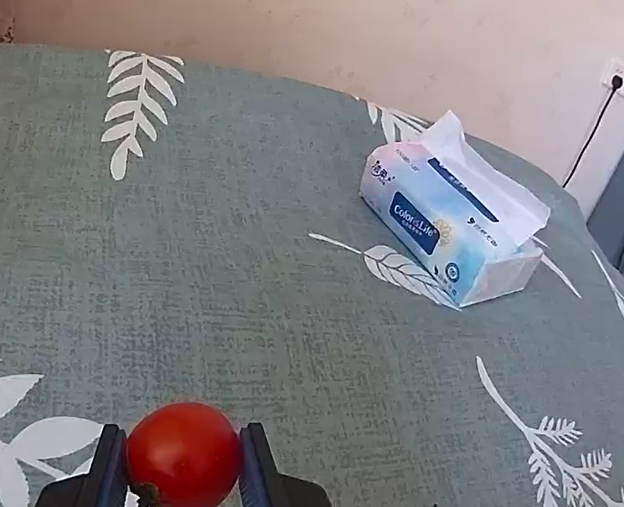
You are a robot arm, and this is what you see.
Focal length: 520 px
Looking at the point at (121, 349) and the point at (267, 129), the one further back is the point at (267, 129).
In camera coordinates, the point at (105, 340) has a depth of 0.216 meters.
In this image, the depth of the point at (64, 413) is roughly 0.182 meters.
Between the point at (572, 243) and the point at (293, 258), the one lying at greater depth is the point at (572, 243).
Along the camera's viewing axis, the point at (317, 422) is 0.230 meters out.
